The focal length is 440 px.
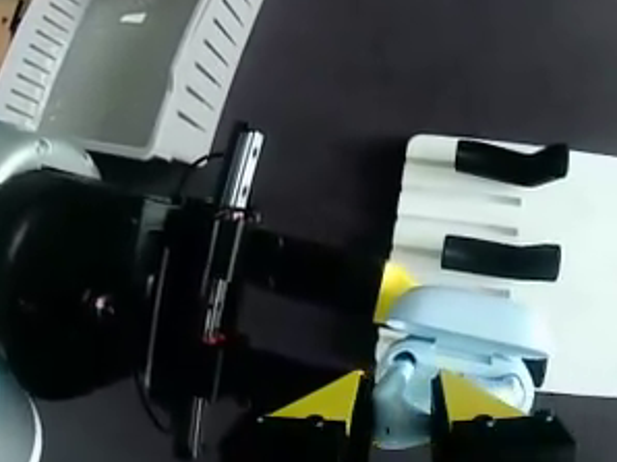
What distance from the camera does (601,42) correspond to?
24.8 cm

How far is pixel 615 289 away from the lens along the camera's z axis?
0.724 ft

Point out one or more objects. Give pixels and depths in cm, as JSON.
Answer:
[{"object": "case", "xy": [464, 326], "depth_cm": 10.9}]

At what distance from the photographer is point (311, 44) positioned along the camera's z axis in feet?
1.106

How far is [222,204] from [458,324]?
9.2 cm

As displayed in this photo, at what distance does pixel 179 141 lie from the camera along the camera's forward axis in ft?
1.029

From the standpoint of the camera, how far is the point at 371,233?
0.293m

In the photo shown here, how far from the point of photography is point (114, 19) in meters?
0.453

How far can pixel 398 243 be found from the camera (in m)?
0.278

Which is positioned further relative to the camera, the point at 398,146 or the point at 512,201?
the point at 398,146

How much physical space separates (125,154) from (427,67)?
0.227m

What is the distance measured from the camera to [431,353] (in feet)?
0.384

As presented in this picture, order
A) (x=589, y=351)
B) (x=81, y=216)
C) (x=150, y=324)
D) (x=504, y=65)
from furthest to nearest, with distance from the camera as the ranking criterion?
(x=504, y=65)
(x=589, y=351)
(x=150, y=324)
(x=81, y=216)

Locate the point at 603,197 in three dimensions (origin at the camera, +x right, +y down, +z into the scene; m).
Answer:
(0.184, -0.021, 0.231)

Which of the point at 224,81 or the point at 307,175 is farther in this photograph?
the point at 224,81

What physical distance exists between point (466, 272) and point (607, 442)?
153 millimetres

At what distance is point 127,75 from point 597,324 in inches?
18.79

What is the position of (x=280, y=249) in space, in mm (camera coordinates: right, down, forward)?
(-10, 6, 152)
